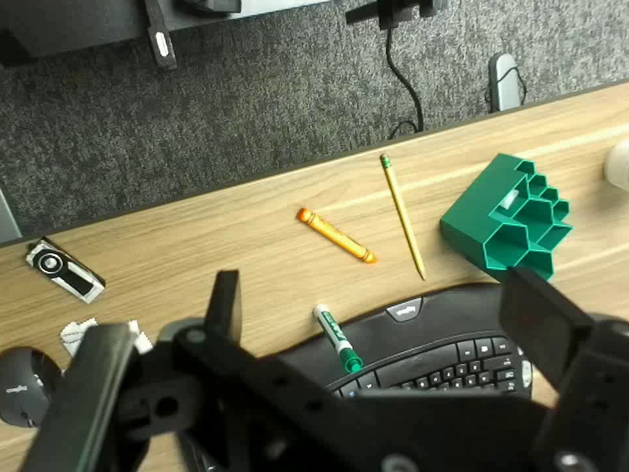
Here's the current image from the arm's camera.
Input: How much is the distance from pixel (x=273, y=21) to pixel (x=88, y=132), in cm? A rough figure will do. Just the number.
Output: 52
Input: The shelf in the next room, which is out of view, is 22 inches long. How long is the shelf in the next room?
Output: 22 inches
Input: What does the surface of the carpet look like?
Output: It has a speckled, mottled grey texture.
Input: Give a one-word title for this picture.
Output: Workspace
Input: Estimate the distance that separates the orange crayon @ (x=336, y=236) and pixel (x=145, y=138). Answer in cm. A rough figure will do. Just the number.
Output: 79
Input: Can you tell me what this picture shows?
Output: A robot gripper is held over a wooden desk with a crayon, a pencil, a green marker, a black keyboard and a green holder with hexagonal openings on it.
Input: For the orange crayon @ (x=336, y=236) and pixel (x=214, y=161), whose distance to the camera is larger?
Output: pixel (x=214, y=161)
